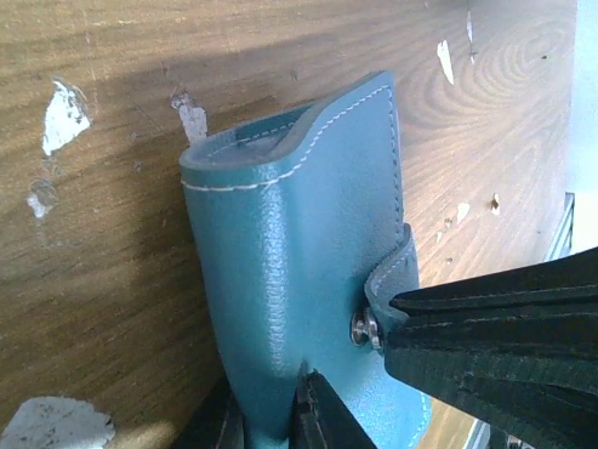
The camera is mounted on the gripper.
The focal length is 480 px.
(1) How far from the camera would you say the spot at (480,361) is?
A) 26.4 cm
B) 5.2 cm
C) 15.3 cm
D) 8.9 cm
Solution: D
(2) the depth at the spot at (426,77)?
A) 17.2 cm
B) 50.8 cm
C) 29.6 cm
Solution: A
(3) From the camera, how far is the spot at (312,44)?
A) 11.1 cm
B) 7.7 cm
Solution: A
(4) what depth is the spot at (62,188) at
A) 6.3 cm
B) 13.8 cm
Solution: A
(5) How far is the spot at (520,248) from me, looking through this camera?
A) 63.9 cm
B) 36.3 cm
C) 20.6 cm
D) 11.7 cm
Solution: B
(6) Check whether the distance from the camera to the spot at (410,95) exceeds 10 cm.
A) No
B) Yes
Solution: B
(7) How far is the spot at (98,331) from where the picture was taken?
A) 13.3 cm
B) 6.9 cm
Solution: B
